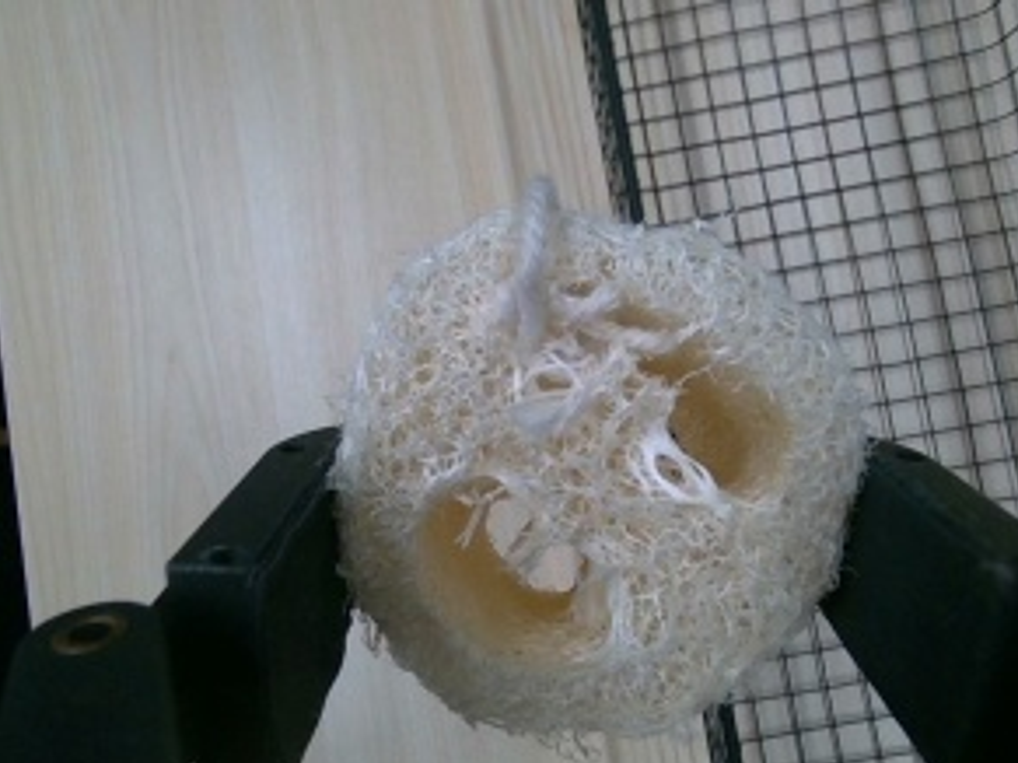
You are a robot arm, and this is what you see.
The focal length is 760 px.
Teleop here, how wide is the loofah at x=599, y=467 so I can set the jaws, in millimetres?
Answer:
51 millimetres
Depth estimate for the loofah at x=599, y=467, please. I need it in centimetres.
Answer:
7.1 centimetres
